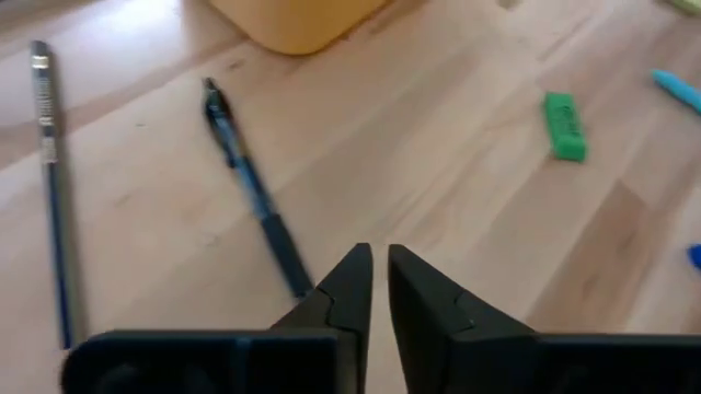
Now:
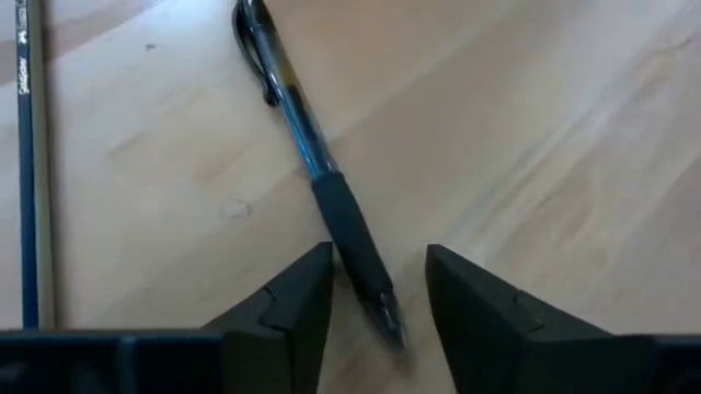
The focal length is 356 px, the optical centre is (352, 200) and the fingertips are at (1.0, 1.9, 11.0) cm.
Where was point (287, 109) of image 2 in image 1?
[243, 172]
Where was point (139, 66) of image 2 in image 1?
[132, 139]
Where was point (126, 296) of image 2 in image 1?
[133, 306]
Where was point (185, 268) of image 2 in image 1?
[174, 283]
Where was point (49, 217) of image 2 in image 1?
[72, 251]
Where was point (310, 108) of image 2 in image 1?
[258, 170]
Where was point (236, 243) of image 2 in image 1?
[208, 263]
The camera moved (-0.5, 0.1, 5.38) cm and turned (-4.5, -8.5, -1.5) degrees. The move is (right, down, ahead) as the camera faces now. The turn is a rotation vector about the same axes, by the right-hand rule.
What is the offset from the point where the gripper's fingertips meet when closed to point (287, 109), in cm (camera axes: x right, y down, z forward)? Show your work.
In image 1: (243, 172)
Lens distortion: small
Without the rotation = (243, 172) rotated by (4.5, 8.5, 1.5) degrees = (299, 143)
Shift in y = 143 - 109 = 34 px
Pixels from centre = 143 - 200 = -57 px
Depth = (focal length * move down - pixels from centre * move ahead) / shift = (356 * 0.1 - (-57) * 5.38) / 34 = (35.6 - (-306.66)) / 34 = 342.26 / 34 = 10.1 cm
Right of the camera = (x - centre x) * depth / focal length = (287 - 352) * 10.1 / 356 = -1.8 cm
Down from the camera = (y - centre y) * depth / focal length = (109 - 200) * 10.1 / 356 = -2.6 cm
Offset = (right, down, depth) - fingertips = (-1.8, -2.6, 10.1) - (1.0, 1.9, 11.0) = (-2.8, -4.5, -0.9) cm
Between the fingers? no
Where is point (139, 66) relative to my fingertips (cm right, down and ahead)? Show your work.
In image 1: (132, 139)
Lens distortion: small
Without the rotation = (132, 139) rotated by (4.5, 8.5, 1.5) degrees = (198, 111)
Shift in x = 198 - 139 = 59 px
Pixels from centre = 198 - 352 = -154 px
Depth = (focal length * move right - pixels from centre * move ahead) / shift = (356 * (-0.5) - (-154) * 5.38) / 59 = (-178 - (-828.52)) / 59 = 650.52 / 59 = 11.0 cm
Right of the camera = (x - centre x) * depth / focal length = (139 - 352) * 11.0 / 356 = -6.6 cm
Down from the camera = (y - centre y) * depth / focal length = (66 - 200) * 11.0 / 356 = -4.1 cm
Offset = (right, down, depth) - fingertips = (-6.6, -4.1, 11.0) - (1.0, 1.9, 11.0) = (-7.6, -6.0, 0.0) cm
Between the fingers? no
